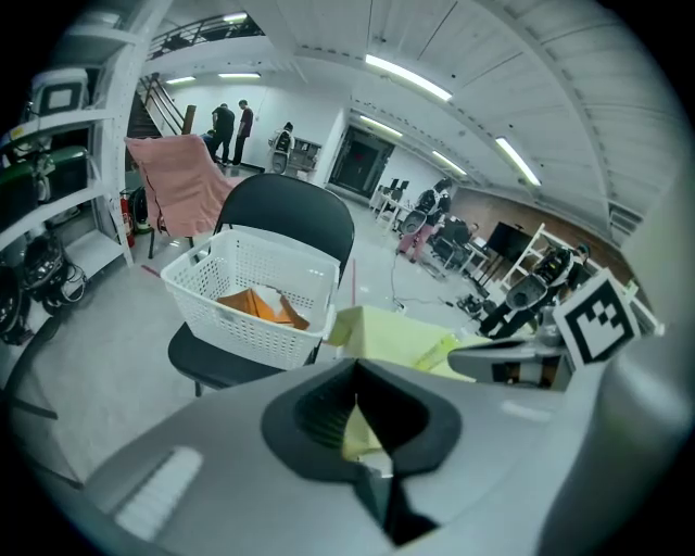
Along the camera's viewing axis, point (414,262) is 278.2 cm out.
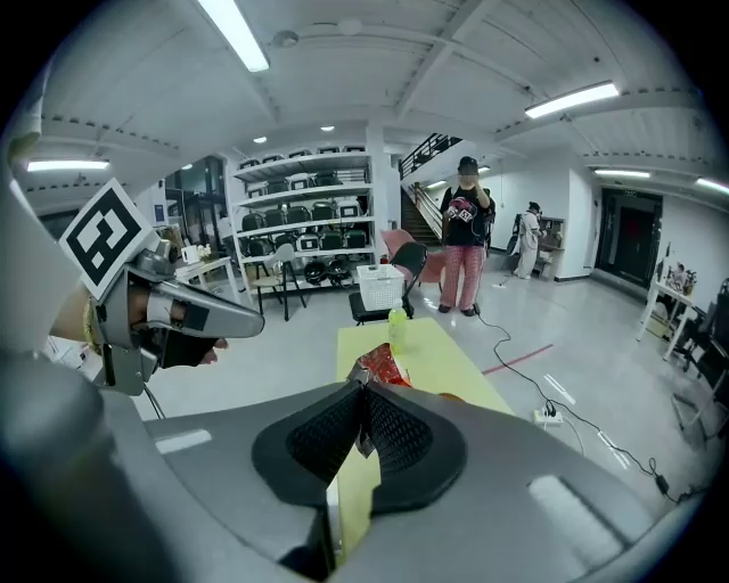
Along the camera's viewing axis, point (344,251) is 227.4 cm out.
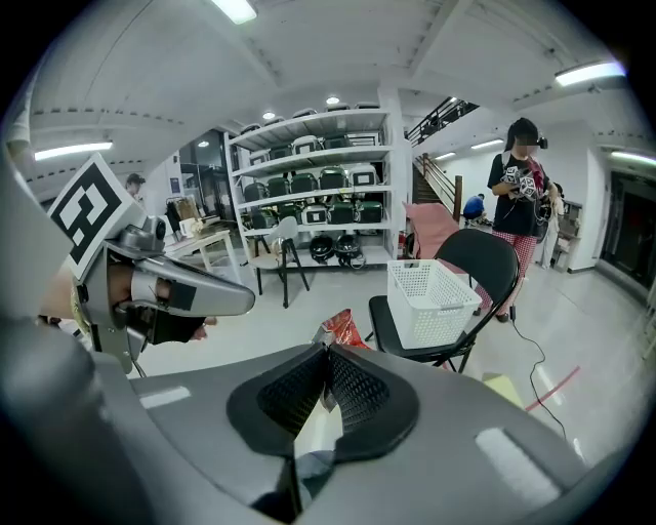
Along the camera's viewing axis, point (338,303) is 143.1 cm out.
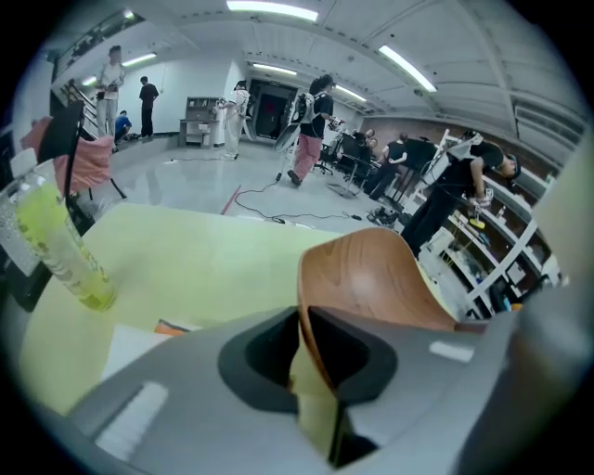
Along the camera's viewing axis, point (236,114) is 183.5 cm out.
